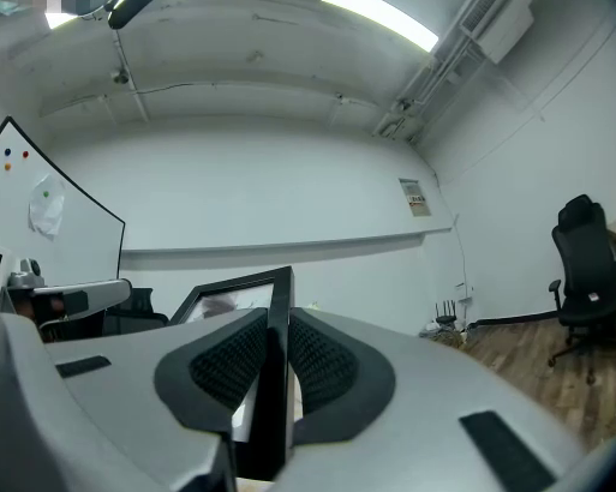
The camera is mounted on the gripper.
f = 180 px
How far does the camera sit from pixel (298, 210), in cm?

162.6 centimetres

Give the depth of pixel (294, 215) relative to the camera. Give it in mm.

1600 millimetres

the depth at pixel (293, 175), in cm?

171.0 centimetres

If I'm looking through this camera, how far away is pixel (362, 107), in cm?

192.4 centimetres

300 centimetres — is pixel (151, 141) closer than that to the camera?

yes

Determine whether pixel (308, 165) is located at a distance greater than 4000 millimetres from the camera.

no

